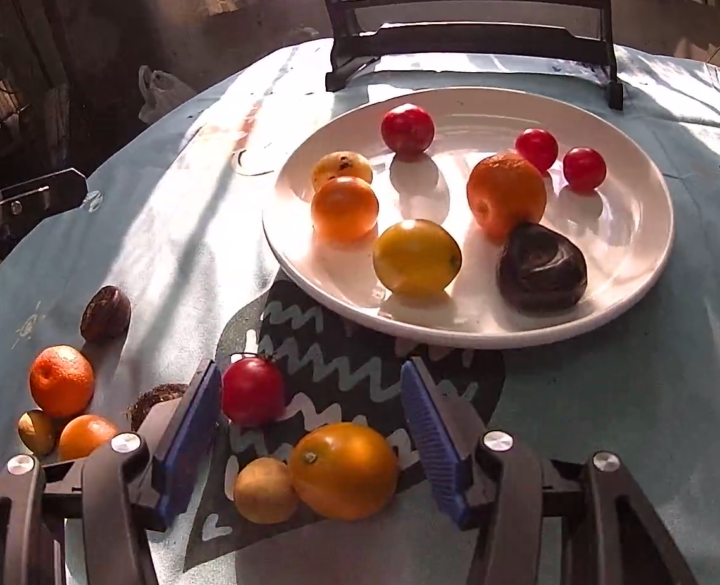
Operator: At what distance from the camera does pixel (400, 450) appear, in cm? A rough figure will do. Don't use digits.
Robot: Fifteen centimetres.
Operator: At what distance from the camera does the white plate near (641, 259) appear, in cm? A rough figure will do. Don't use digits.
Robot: Sixteen centimetres.
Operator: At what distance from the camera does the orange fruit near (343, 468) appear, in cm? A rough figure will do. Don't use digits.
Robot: Twelve centimetres.
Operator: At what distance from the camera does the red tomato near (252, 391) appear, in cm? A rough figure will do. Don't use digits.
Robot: Sixteen centimetres.
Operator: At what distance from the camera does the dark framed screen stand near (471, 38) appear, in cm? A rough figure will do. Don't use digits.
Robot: Thirty-nine centimetres.
